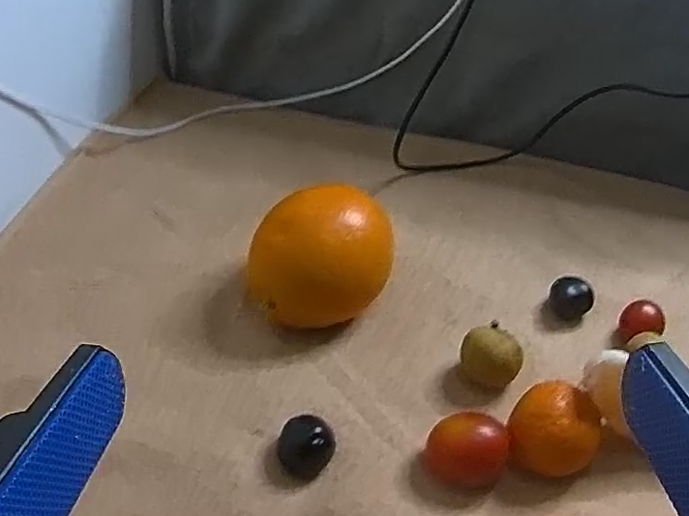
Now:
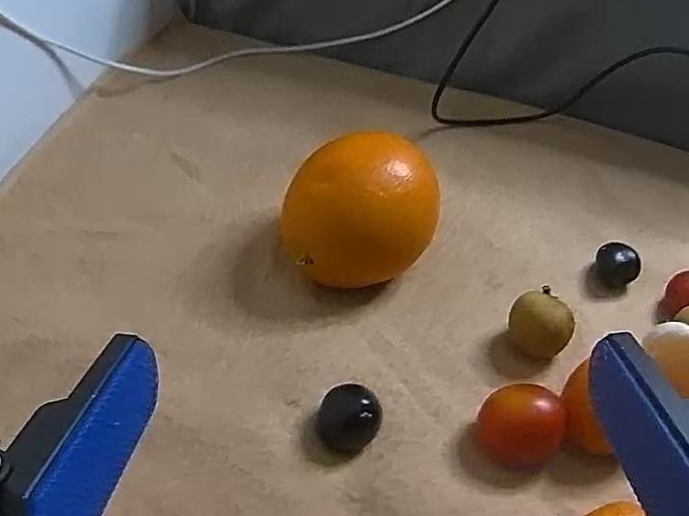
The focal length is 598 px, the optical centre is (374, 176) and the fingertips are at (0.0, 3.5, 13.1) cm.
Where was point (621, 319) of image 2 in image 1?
[576, 348]
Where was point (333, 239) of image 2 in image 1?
[292, 284]
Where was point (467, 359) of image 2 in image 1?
[422, 391]
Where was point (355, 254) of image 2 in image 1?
[313, 297]
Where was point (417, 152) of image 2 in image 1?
[372, 201]
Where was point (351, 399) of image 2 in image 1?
[306, 428]
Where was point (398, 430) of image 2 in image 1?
[353, 456]
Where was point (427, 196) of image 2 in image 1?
[379, 242]
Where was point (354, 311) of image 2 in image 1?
[316, 349]
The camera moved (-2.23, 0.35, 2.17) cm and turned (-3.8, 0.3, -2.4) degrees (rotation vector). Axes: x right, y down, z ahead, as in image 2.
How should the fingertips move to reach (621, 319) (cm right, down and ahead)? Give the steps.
In image 1: (576, 348)
Lens distortion: too large to triangulate
Estimated depth ≈ 26.1 cm
Right of the camera ≈ 11.7 cm
Down from the camera ≈ 6.8 cm
Offset = (right, down, depth) − fingertips = (11.7, 6.8, 26.1) − (0.0, 3.5, 13.1) = (11.7, 3.3, 13.0) cm
Would closing now pinch that exact spot? no
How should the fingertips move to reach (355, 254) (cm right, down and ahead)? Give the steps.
In image 1: (313, 297)
Lens distortion: small
Without the rotation = (313, 297) rotated by (3.8, -0.3, 2.4) degrees = (306, 254)
Disparity in x = 306 − 355 = -49 px
Pixels from centre = 306 − 374 = -68 px
Depth = (focal length × move right − pixels from centre × move ahead) / disparity = (598 × (-2.23) − (-68) × 2.17) / (-49) = (-1333.54 − (-147.56)) / (-49) = -1185.98 / (-49) = 24.2 cm
Right of the camera = (x − centre x) × depth / focal length = (355 − 374) × 24.2 / 598 = -0.8 cm
Down from the camera = (y − centre y) × depth / focal length = (254 − 176) × 24.2 / 598 = 3.2 cm
Offset = (right, down, depth) − fingertips = (-0.8, 3.2, 24.2) − (0.0, 3.5, 13.1) = (-0.8, -0.3, 11.1) cm
Would closing now pinch that exact spot? no
